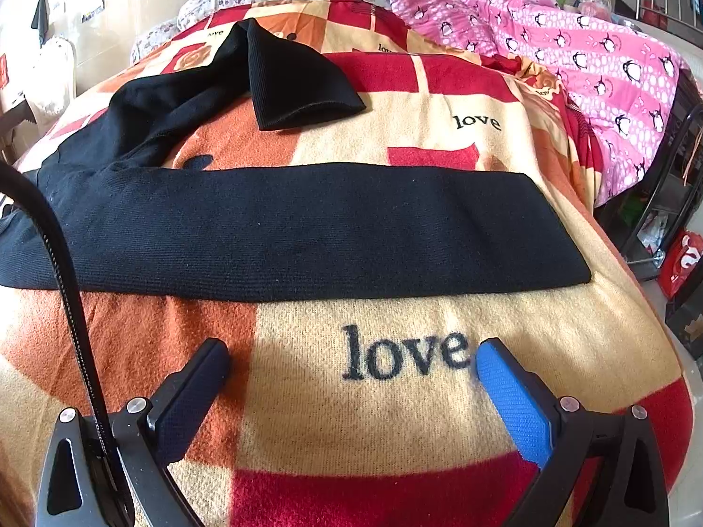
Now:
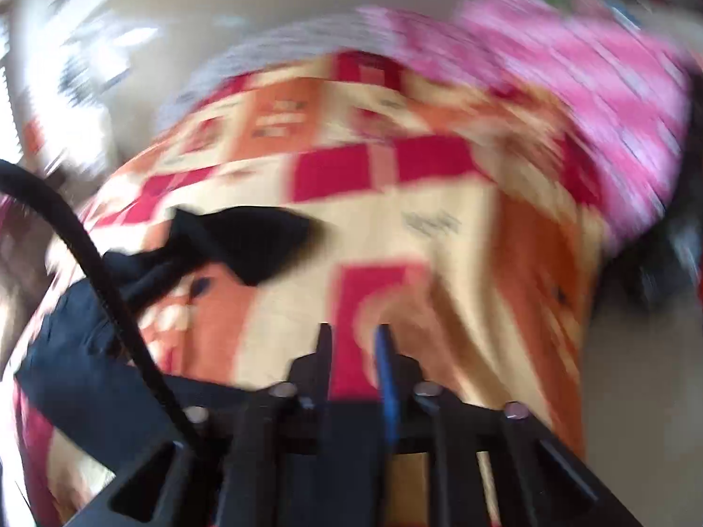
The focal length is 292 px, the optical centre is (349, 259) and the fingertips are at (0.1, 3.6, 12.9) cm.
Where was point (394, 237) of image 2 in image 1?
[440, 129]
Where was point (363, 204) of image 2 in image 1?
[404, 98]
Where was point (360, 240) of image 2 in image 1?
[404, 125]
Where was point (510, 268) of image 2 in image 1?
[553, 172]
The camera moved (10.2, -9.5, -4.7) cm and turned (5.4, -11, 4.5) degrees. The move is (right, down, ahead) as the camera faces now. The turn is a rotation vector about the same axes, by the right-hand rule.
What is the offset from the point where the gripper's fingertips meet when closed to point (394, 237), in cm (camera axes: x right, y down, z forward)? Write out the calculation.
In image 1: (440, 129)
Lens distortion: too large to triangulate
Depth by eye ≈ 31.0 cm
Right of the camera = (x − centre x) × depth / focal length = (394 − 349) × 31.0 / 292 = 4.8 cm
Down from the camera = (y − centre y) × depth / focal length = (237 − 259) × 31.0 / 292 = -2.3 cm
Offset = (right, down, depth) − fingertips = (4.8, -2.3, 31.0) − (0.1, 3.6, 12.9) = (4.7, -5.9, 18.1) cm
Between the fingers? no
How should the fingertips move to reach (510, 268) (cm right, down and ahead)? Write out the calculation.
In image 1: (553, 172)
Lens distortion: too large to triangulate
Depth by eye ≈ 26.0 cm
Right of the camera ≈ 16.1 cm
Down from the camera ≈ 1.0 cm
Offset = (right, down, depth) − fingertips = (16.1, 1.0, 26.0) − (0.1, 3.6, 12.9) = (16.0, -2.6, 13.1) cm
Between the fingers? no
